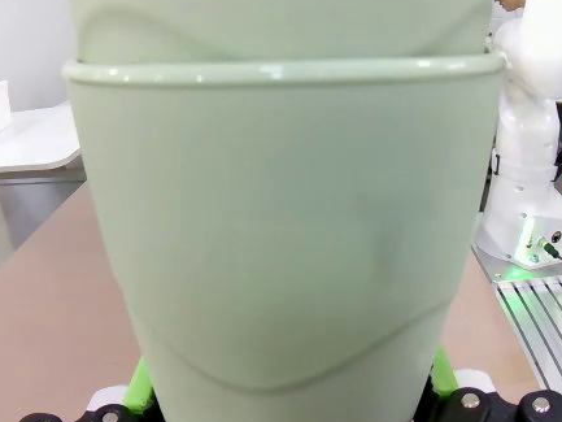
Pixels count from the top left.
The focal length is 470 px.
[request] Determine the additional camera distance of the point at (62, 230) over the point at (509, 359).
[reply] 264 mm
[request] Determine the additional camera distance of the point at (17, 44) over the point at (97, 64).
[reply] 1803 mm
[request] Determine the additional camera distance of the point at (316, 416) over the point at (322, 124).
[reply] 28 mm
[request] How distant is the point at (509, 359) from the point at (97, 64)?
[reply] 417 mm
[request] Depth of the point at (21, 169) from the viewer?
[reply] 945 mm
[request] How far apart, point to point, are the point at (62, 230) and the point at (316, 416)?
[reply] 641 mm
